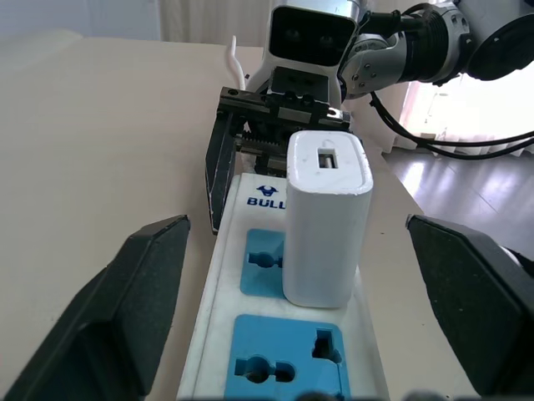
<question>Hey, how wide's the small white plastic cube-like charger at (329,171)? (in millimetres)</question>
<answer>22 mm</answer>
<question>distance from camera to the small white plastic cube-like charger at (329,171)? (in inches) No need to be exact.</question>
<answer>4 in</answer>
